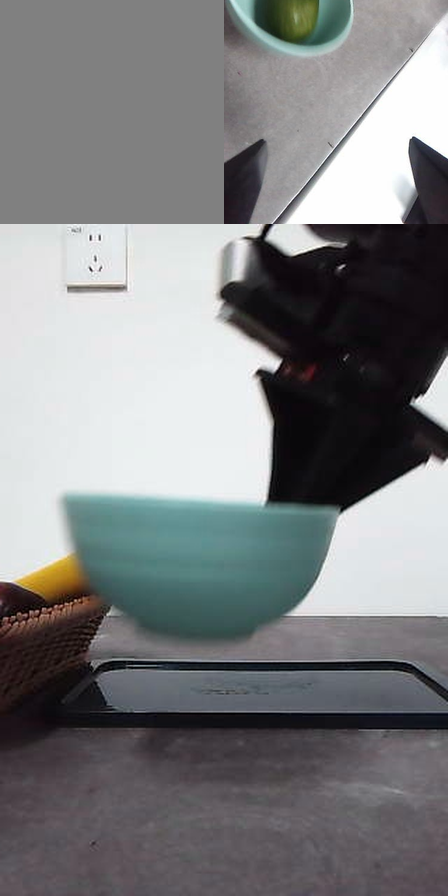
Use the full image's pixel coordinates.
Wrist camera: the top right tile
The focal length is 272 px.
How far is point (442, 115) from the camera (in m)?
0.446
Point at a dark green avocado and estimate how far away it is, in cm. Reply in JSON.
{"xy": [289, 4], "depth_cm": 27.2}
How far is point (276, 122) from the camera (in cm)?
32.1
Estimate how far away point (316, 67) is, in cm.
36.7
